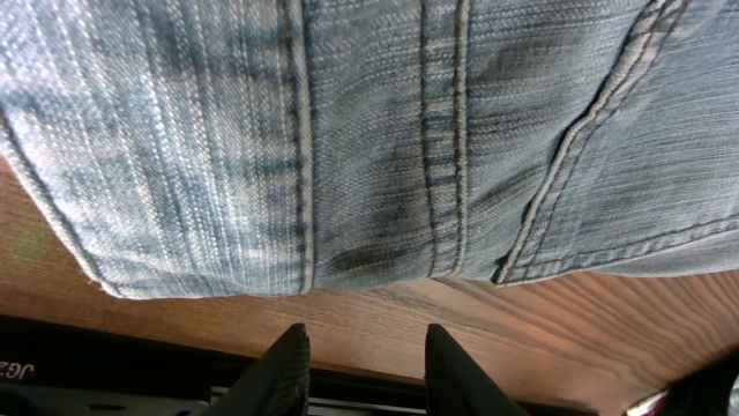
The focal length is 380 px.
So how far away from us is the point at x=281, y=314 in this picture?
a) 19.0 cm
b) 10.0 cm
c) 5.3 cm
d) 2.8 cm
a) 19.0 cm
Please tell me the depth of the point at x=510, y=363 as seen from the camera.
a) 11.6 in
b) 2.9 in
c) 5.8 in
a) 11.6 in
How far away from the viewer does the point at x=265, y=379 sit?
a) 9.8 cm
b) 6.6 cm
b) 6.6 cm
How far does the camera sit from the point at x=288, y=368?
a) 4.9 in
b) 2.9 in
b) 2.9 in
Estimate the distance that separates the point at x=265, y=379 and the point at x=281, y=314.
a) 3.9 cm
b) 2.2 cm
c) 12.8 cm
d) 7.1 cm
c) 12.8 cm
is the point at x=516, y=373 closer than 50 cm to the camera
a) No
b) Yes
b) Yes
